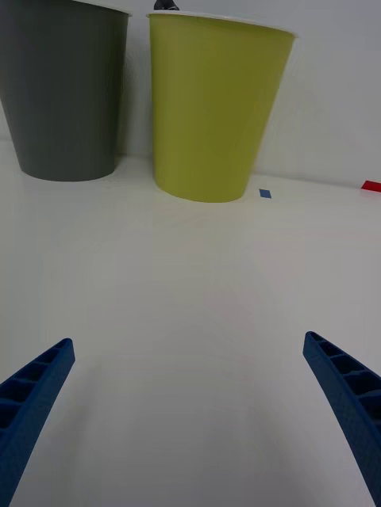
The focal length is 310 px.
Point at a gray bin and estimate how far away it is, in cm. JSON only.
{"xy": [61, 80], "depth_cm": 39.9}
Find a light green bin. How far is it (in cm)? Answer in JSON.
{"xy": [213, 97], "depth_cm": 39.1}
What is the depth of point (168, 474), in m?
0.168
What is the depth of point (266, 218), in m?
0.460
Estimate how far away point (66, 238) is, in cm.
35.0
